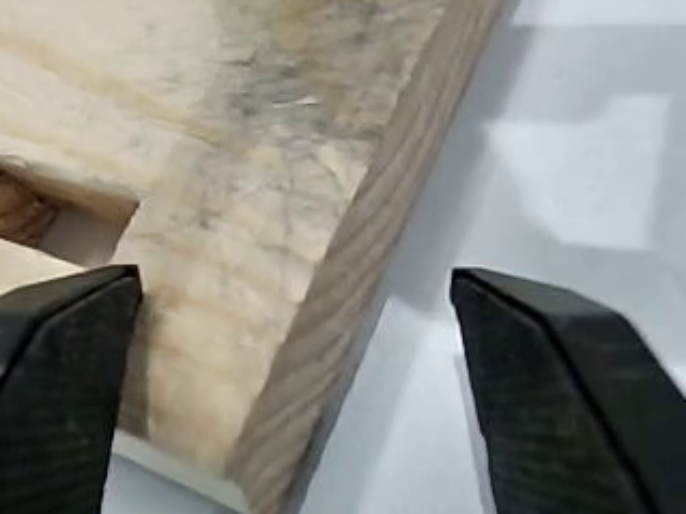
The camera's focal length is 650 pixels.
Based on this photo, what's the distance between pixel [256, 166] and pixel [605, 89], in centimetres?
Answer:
About 8 cm.
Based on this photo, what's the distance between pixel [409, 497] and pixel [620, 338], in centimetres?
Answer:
About 5 cm.
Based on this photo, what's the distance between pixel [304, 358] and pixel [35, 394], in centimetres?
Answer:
About 4 cm.
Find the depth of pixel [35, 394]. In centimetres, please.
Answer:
Its depth is about 6 cm.
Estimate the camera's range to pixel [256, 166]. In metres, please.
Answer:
Looks like 0.10 m.
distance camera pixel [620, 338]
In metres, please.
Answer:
Pixel [620, 338] sits about 0.07 m away.
